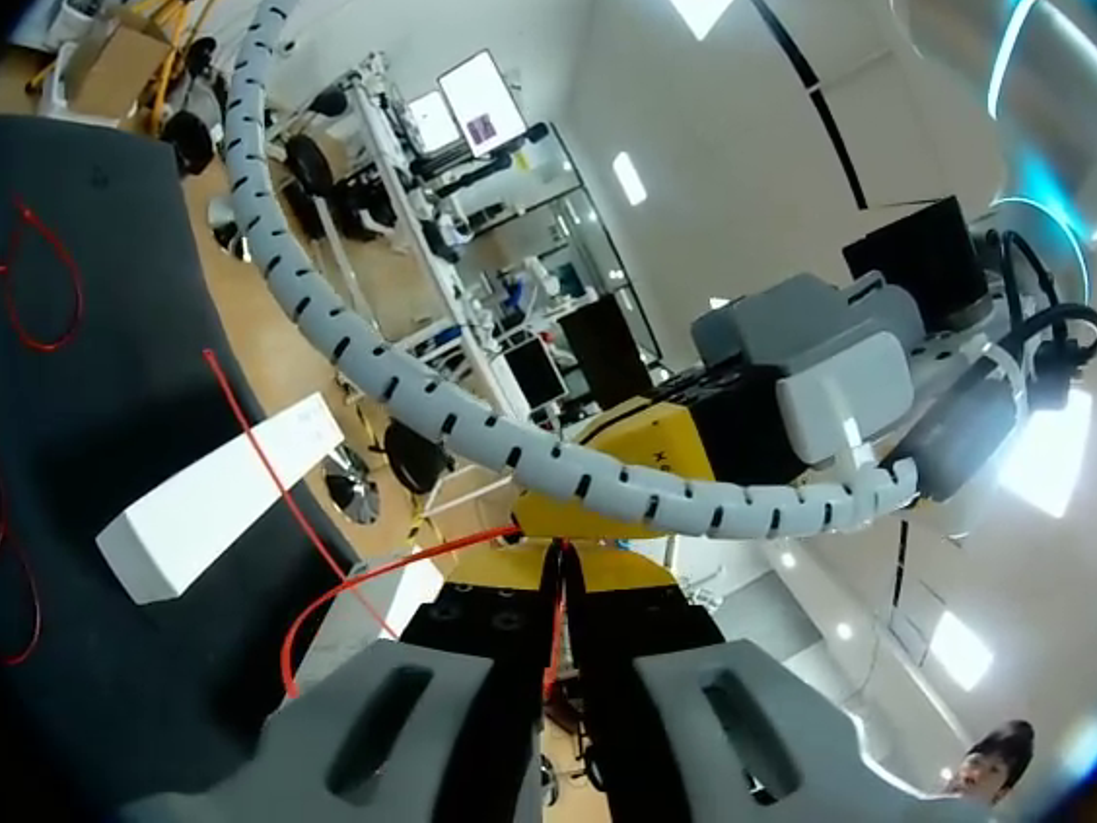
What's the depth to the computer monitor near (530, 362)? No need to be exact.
I'd estimate 87 inches.
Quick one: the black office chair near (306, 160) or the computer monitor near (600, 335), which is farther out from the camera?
Looks like the computer monitor.
